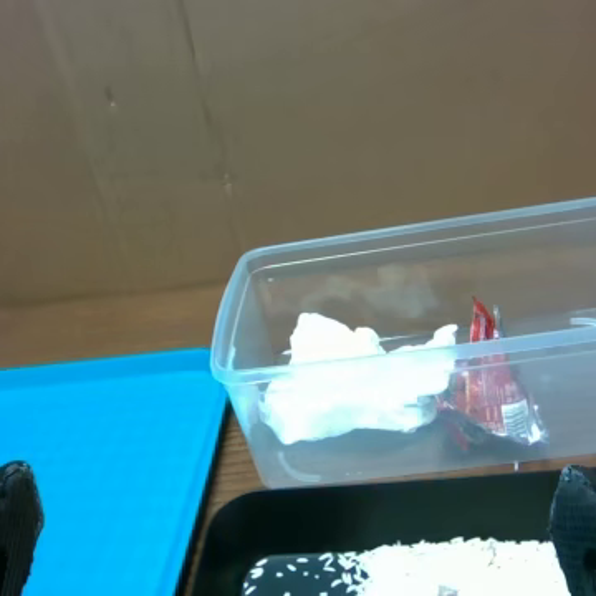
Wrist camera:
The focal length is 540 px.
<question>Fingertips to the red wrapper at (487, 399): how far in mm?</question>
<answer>226 mm</answer>
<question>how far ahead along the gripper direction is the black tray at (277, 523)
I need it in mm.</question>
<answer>140 mm</answer>
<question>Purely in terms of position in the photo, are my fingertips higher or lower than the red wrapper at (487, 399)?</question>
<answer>lower</answer>
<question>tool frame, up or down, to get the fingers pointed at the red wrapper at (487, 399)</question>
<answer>down</answer>
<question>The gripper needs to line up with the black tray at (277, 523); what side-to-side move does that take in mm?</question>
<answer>left 9 mm</answer>
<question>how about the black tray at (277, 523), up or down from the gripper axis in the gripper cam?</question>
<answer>down</answer>
